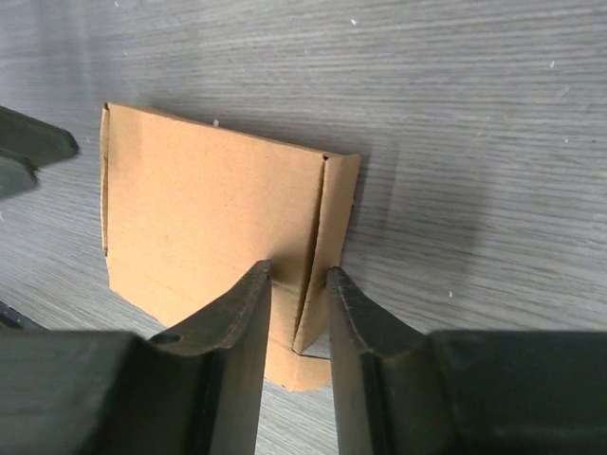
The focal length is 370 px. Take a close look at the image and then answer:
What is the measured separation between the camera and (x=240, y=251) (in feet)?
0.51

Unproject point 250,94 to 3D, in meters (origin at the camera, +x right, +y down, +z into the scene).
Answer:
(-0.025, -0.061, 0.171)

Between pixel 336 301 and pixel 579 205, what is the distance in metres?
0.08

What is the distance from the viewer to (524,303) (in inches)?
5.12

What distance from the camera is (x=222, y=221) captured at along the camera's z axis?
15.6 cm

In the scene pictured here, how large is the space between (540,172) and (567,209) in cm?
1.5

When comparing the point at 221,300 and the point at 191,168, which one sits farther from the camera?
the point at 191,168

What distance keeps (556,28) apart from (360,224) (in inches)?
3.57

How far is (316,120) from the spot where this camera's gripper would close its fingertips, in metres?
0.06

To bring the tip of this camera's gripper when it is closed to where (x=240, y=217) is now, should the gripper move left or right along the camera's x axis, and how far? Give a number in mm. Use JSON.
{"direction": "left", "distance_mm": 23}

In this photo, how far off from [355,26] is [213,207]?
0.09 m

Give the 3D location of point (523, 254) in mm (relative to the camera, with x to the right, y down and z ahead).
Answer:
(75, 9, 127)

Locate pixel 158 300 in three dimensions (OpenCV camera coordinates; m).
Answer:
(-0.075, 0.038, 0.190)

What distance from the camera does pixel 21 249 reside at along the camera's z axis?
32.4cm

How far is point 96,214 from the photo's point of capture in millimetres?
255

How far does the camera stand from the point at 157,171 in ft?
0.56

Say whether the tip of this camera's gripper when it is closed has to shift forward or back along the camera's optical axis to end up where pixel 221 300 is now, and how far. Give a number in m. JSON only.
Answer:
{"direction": "back", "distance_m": 0.049}

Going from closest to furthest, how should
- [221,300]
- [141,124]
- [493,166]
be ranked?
[221,300]
[493,166]
[141,124]

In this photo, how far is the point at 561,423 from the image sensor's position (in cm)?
3.0

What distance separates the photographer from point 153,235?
182 millimetres

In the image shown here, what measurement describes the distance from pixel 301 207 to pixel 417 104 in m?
0.06

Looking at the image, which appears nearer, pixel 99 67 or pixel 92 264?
pixel 99 67

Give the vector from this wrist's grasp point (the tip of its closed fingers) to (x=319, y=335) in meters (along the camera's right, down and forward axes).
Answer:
(0.009, 0.030, 0.015)

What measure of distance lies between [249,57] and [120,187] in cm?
9.1

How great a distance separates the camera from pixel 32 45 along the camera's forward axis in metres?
0.25

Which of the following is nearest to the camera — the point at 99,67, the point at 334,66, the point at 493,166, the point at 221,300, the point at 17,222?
the point at 221,300

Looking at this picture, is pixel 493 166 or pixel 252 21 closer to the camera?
pixel 493 166
